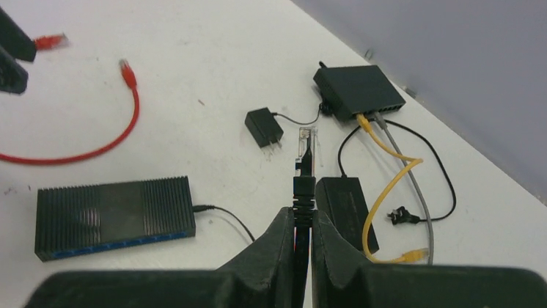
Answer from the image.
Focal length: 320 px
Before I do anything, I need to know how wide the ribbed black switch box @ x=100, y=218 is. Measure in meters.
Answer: 0.068 m
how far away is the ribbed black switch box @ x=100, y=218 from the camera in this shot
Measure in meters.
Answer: 0.312 m
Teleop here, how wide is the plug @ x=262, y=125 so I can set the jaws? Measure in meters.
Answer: 0.039 m
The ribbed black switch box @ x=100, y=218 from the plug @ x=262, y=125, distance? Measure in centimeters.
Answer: 22.6 cm
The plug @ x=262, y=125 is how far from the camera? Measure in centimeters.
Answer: 44.7 cm
